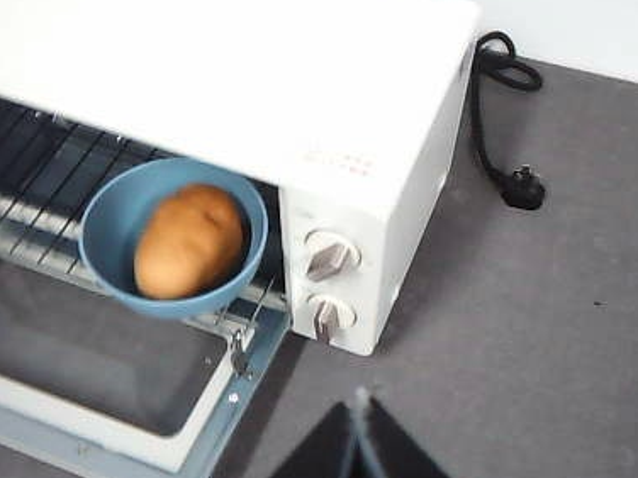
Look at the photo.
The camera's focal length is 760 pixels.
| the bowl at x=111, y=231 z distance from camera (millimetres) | 521 |
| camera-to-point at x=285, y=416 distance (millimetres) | 574 |
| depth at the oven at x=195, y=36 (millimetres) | 513 |
